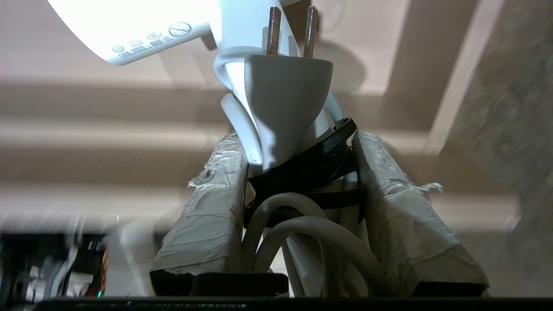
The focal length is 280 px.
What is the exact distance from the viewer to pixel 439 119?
249 millimetres

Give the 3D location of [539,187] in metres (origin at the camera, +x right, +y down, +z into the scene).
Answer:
(0.257, 0.029, 0.271)

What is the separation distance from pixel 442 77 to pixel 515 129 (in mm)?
134

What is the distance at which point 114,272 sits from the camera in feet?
1.92

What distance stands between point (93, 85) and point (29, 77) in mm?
74

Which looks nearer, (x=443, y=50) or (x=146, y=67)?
(x=443, y=50)

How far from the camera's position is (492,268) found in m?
0.33

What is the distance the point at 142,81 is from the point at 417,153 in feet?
1.05

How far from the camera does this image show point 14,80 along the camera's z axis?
32.9 centimetres

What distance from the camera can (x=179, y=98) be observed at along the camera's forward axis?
325 millimetres

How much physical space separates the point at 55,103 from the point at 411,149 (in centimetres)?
38.0

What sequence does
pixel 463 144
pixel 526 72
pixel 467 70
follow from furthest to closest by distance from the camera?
pixel 463 144
pixel 526 72
pixel 467 70

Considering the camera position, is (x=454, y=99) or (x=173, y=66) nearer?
(x=454, y=99)

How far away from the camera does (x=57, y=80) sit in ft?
1.09

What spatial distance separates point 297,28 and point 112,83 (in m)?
0.23

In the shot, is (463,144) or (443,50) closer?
(443,50)

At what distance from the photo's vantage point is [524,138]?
288mm

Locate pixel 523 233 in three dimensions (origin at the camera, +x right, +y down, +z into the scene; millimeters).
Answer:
(257, 80, 288)

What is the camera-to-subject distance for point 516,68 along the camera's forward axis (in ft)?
0.98

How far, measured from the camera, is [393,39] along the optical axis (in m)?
0.32

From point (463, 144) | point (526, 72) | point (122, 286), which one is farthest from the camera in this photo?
point (122, 286)

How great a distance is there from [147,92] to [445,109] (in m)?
0.32

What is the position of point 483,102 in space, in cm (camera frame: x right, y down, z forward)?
(25.9, -6.9, 34.8)
